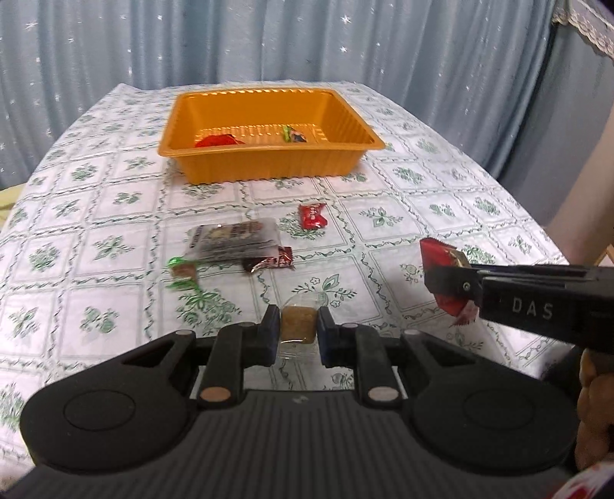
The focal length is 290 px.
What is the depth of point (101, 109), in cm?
52.0
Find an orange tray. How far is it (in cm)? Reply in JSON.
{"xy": [254, 115], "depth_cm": 45.2}
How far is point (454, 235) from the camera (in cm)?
32.1
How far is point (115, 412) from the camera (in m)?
0.05
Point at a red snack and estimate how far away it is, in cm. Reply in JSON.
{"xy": [310, 217], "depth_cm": 29.8}
